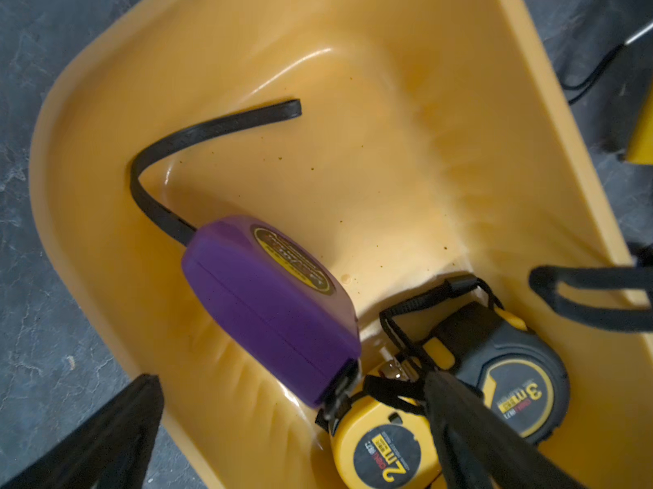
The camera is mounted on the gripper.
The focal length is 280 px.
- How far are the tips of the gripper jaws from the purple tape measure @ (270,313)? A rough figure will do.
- approx. 3 centimeters
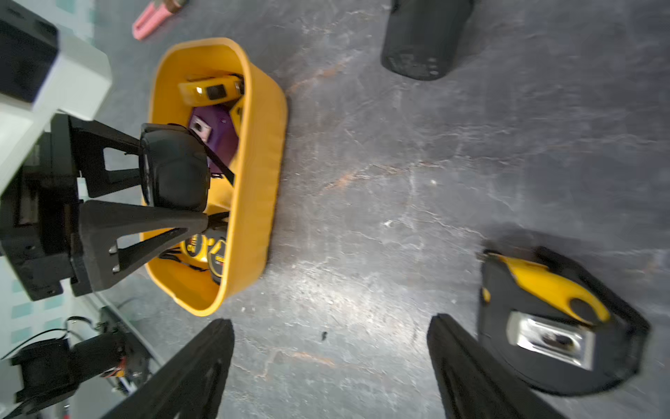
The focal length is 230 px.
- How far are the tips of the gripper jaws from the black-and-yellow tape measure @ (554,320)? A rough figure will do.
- approx. 13 centimeters
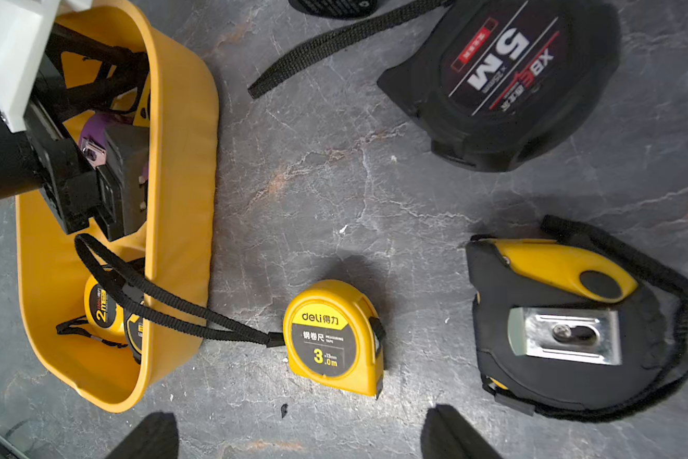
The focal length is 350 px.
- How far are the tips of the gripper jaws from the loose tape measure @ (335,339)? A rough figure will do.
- approx. 10 centimeters
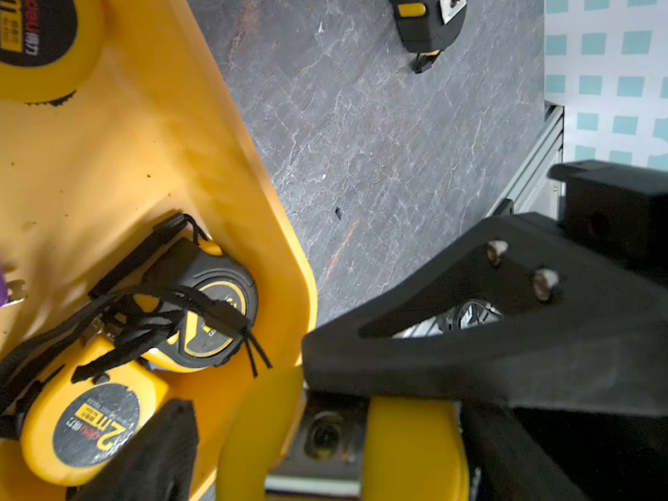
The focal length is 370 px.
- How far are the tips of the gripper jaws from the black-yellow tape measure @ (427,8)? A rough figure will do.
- approx. 27 centimeters
